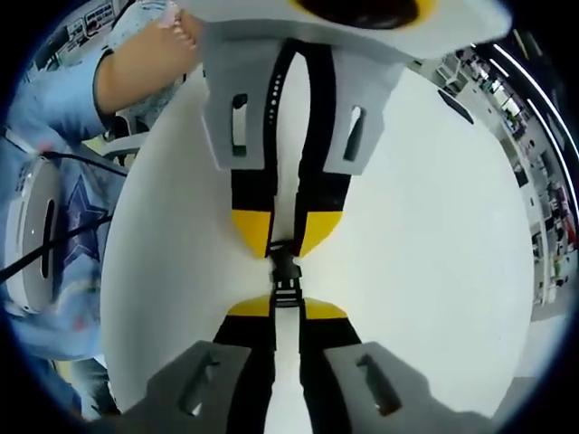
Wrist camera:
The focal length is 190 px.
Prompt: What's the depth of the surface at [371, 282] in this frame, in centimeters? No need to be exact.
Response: 14 cm.

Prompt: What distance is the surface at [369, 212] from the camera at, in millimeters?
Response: 156 mm.

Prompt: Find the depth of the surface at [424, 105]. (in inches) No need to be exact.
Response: 10 in.

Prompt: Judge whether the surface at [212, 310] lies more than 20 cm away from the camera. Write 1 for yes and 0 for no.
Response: 0

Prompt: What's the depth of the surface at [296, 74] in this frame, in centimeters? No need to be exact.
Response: 22 cm.

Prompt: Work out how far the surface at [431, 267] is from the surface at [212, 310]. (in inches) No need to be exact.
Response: 8 in.

